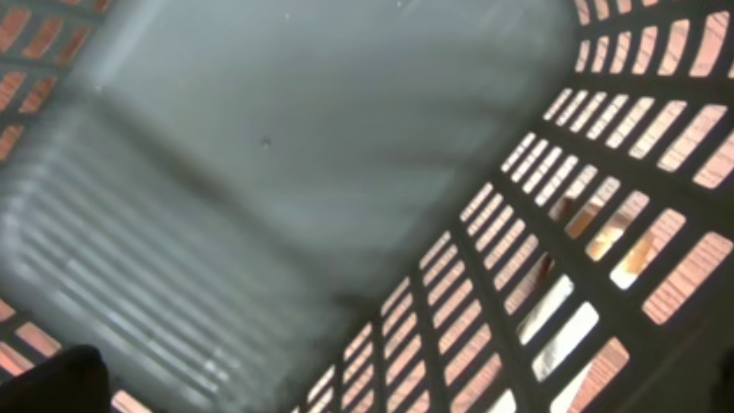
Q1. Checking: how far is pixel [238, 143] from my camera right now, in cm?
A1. It's roughly 35.4 cm from the lens.

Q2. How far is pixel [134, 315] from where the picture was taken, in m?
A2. Around 0.381 m.

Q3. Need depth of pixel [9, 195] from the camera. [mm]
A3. Its depth is about 368 mm.

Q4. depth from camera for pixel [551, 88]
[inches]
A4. Its depth is about 12.9 in.

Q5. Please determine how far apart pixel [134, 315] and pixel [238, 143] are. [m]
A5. I get 0.133 m.

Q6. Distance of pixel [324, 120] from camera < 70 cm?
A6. Yep

